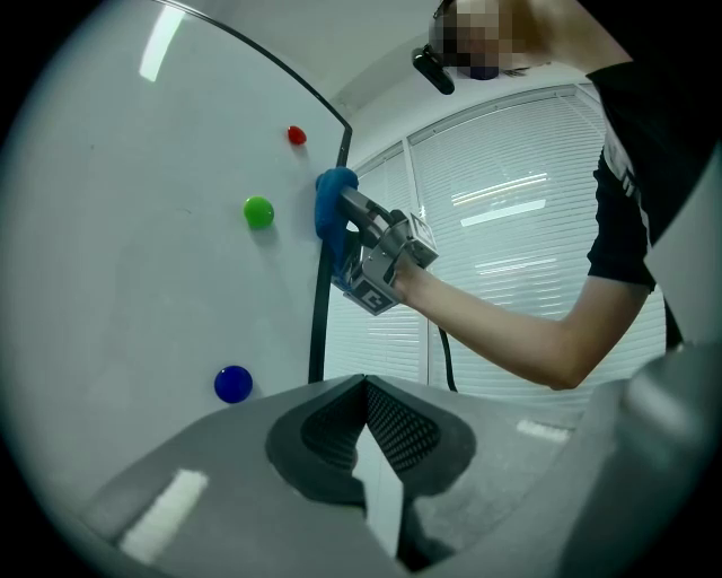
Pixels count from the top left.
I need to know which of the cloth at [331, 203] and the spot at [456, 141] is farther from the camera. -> the spot at [456, 141]
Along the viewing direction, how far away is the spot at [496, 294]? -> approximately 412 mm
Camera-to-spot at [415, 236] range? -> approximately 213 mm
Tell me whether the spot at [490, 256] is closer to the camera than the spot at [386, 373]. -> yes
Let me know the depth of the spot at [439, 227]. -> approximately 564 mm
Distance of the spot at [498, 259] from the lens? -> approximately 424 mm
